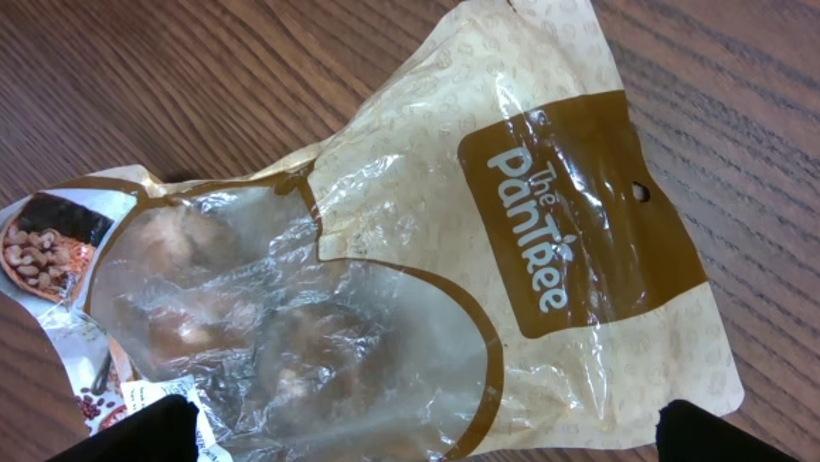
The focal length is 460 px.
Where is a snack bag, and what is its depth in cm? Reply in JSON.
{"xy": [419, 299], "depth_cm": 14.2}
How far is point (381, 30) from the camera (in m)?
0.167
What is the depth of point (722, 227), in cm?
15.0
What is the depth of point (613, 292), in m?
0.142
